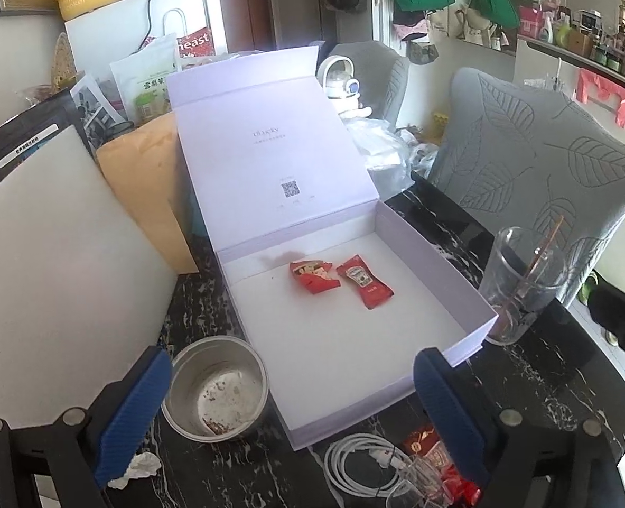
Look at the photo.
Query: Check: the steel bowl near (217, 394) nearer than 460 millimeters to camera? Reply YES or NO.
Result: YES.
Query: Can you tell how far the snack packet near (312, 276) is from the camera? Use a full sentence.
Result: Along the camera's viewing axis, the snack packet near (312, 276) is 359 millimeters out.
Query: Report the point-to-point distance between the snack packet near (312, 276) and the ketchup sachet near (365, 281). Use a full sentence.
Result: From the snack packet near (312, 276) to the ketchup sachet near (365, 281) it is 66 millimeters.
